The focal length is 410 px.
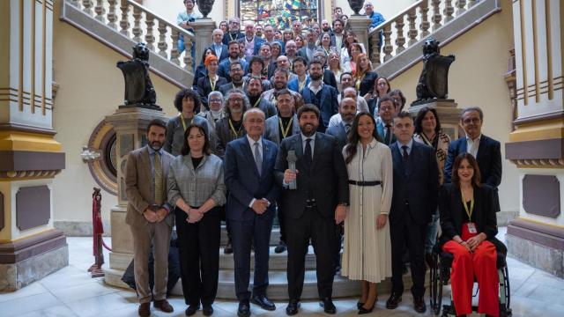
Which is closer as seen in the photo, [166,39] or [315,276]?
[315,276]

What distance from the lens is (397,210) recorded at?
373 centimetres

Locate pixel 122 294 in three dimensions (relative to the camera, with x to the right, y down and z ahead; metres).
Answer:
(-1.71, 1.46, 4.42)

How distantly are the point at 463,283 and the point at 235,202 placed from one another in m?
1.99

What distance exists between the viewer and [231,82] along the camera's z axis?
6.18 m

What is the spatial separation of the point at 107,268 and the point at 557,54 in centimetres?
604

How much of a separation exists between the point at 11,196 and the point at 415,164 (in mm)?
4476

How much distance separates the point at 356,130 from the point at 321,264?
1241mm

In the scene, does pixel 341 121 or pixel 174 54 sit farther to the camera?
pixel 174 54

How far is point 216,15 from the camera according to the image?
43.8ft

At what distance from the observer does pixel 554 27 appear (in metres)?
4.93

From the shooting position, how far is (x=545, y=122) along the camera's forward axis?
4.92 meters

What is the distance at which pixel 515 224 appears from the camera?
18.0 ft

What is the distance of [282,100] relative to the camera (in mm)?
4355

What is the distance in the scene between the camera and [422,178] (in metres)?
3.74

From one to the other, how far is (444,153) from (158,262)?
299 centimetres

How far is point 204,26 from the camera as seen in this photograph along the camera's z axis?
8148 mm

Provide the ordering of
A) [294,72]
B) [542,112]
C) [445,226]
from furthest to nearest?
[294,72] > [542,112] > [445,226]

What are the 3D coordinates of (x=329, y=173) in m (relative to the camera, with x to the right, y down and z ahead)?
(0.42, 0.14, 3.66)

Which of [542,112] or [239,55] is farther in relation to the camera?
[239,55]

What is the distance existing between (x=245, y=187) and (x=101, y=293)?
7.07 ft

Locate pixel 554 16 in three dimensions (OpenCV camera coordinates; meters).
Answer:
(3.27, -1.70, 4.95)

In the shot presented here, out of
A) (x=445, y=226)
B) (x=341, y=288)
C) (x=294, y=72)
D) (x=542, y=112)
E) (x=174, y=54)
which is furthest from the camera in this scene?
(x=174, y=54)
